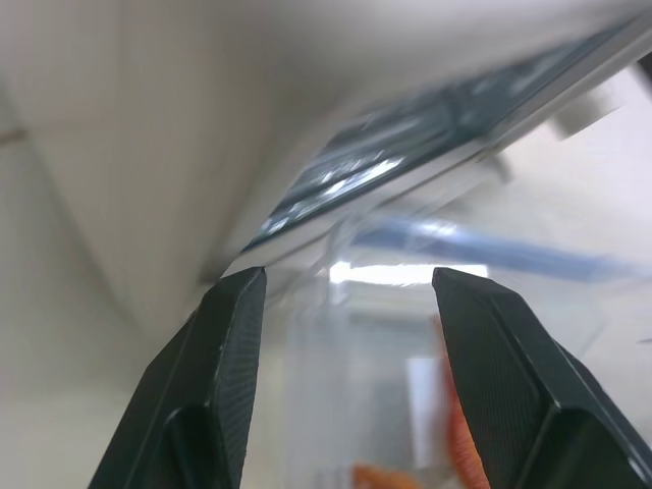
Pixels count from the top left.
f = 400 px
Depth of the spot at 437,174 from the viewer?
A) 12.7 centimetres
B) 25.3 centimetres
B)
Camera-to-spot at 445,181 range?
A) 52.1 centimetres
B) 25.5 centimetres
B)
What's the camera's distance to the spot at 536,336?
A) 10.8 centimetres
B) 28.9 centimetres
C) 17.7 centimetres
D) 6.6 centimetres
D)
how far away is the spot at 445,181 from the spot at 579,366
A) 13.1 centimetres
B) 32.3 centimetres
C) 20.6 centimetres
C)
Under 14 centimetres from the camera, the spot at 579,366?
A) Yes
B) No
A)
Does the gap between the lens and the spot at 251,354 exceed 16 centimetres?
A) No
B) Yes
A)
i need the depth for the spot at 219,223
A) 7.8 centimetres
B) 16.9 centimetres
A)
